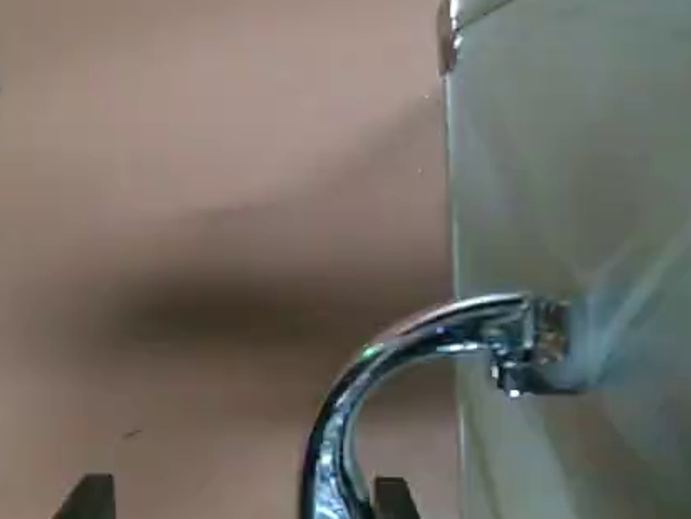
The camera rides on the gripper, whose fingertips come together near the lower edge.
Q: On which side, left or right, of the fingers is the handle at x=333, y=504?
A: Right
